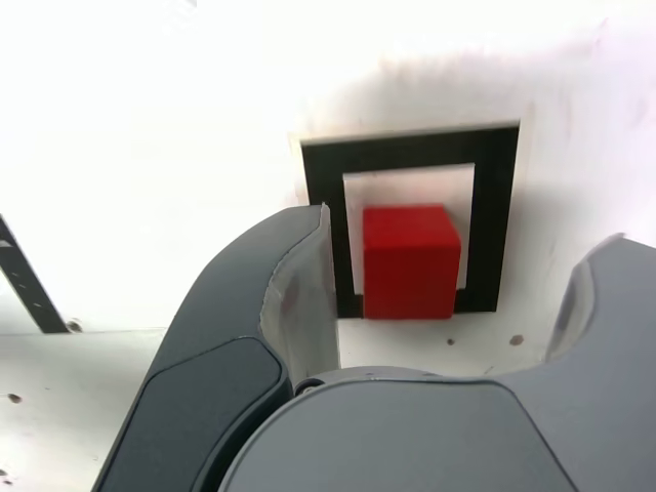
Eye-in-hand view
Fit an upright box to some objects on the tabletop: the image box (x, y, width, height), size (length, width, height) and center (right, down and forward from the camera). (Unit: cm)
red cube: [363, 205, 98, 115]; [4.1, 4.0, 3.8]; [3.7, 0.6, 19.1] cm

